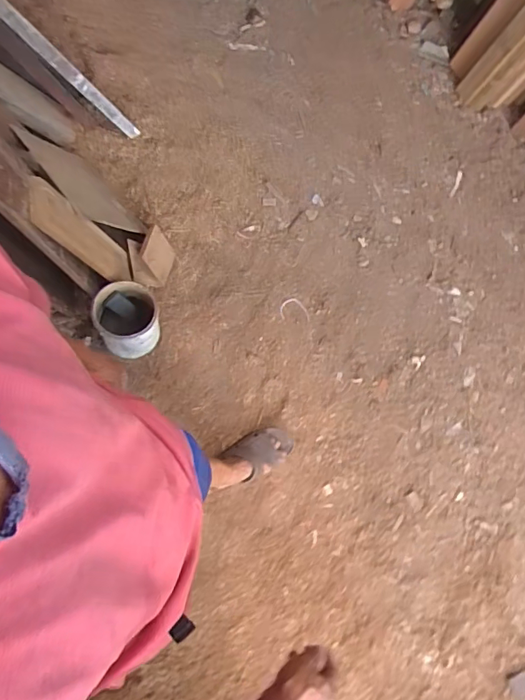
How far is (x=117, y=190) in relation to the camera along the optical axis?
158.8cm

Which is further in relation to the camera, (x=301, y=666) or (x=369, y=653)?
(x=369, y=653)

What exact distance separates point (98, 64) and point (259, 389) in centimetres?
124.7

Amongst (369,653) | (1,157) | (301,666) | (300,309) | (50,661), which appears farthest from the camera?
(300,309)

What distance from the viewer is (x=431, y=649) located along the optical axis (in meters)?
1.305

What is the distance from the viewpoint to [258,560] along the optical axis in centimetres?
133.9

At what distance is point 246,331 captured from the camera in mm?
1538

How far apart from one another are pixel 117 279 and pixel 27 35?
60.5cm

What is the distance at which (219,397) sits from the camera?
1464mm

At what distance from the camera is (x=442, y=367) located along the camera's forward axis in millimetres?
1544

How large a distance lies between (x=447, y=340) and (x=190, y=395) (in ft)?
2.740

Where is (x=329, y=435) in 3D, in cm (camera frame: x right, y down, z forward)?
(19.9, 25.5, 145.6)

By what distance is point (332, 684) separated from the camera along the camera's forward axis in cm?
61.4

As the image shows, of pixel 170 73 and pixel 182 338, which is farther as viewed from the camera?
pixel 170 73

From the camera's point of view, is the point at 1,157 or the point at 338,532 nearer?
the point at 1,157

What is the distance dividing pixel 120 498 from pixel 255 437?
1.041 meters

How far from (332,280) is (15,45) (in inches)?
42.99

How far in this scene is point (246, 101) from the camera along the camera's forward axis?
1738 mm

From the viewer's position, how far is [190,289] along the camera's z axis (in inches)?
61.54

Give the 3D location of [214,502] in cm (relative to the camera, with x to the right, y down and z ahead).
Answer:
(-13.5, 43.2, 138.0)

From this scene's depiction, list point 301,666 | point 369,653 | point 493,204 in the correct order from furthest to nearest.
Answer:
point 493,204, point 369,653, point 301,666

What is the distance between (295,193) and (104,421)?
1.473 metres

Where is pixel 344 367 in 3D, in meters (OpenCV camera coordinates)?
(0.259, 0.054, 1.540)
